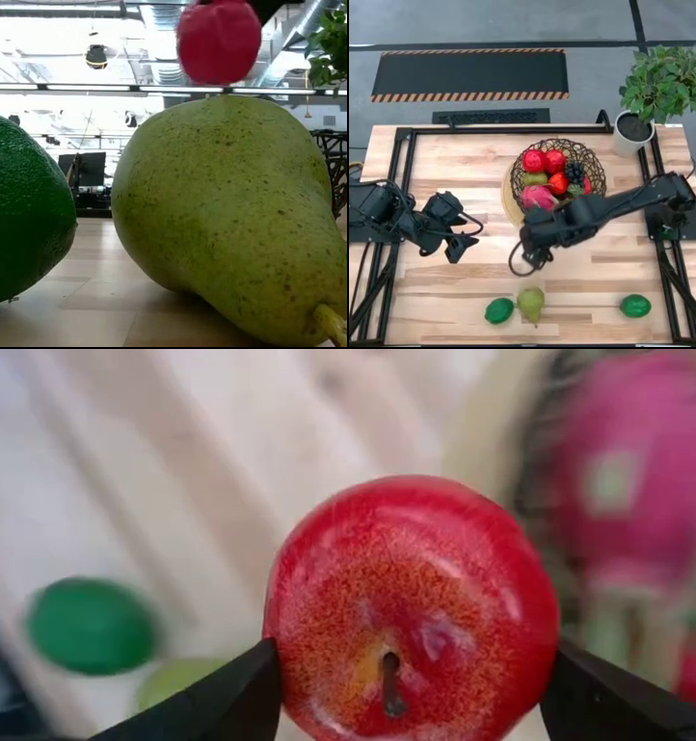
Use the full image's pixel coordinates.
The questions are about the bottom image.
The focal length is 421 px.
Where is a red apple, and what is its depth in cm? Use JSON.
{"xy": [410, 620], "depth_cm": 8.8}
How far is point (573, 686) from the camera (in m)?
0.09
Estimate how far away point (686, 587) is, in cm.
20.0
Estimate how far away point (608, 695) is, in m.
0.07
